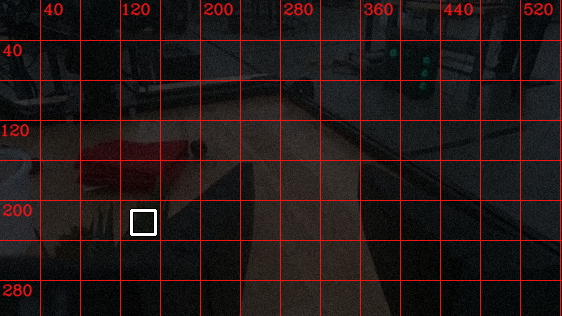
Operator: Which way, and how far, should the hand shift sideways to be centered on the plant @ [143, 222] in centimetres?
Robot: 9.2 centimetres left
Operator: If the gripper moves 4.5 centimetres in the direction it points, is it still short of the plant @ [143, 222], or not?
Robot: yes
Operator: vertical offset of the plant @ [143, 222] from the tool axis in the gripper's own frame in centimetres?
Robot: 8.2 centimetres down
